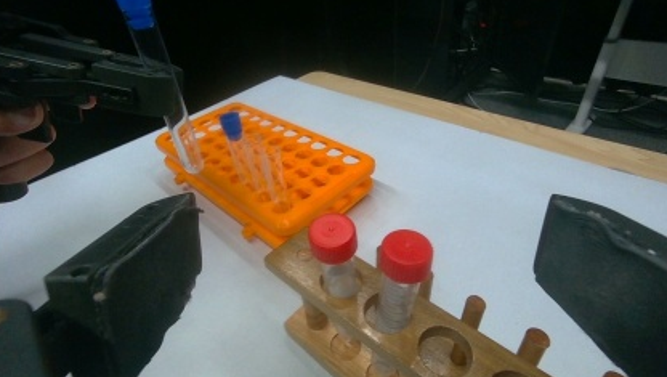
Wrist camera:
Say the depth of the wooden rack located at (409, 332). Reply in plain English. Measured from the camera, the wooden rack located at (409, 332) is 15.8 cm away.
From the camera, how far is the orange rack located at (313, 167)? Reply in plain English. The distance from the camera to the orange rack located at (313, 167) is 33.6 cm.
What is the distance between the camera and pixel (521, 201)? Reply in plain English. The range from the camera to pixel (521, 201) is 34.3 cm.
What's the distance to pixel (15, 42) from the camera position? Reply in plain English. The camera is separated from pixel (15, 42) by 19.4 cm.
